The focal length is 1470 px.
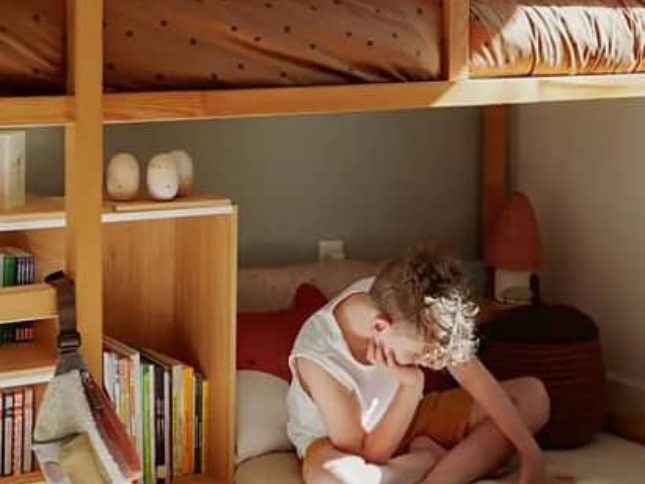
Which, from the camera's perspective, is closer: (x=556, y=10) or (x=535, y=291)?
(x=556, y=10)

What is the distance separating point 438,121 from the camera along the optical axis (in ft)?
13.2

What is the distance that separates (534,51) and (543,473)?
915mm

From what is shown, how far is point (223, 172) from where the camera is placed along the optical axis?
3.67 m

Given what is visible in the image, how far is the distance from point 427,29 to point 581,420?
50.2 inches

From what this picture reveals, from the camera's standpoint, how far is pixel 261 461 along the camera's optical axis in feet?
10.7

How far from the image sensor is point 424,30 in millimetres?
2630

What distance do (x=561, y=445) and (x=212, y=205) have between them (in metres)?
1.06

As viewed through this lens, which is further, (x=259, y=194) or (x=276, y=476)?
(x=259, y=194)

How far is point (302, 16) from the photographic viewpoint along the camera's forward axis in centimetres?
249

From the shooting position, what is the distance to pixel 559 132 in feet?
13.1

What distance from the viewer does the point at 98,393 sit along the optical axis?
90.8 inches

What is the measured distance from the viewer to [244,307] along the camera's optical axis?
12.0 ft

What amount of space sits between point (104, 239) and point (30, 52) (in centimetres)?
108

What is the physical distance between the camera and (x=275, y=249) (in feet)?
12.4

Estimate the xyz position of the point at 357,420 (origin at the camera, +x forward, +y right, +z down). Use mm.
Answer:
(3067, 72, 374)

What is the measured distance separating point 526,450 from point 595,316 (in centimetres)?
95

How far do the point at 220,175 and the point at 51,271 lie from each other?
33.2 inches

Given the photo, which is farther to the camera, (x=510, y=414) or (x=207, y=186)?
(x=207, y=186)

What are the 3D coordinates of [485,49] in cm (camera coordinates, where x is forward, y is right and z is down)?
(272, 30, -36)

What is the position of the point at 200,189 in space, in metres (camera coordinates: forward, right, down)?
(3.64, -0.30, -0.13)
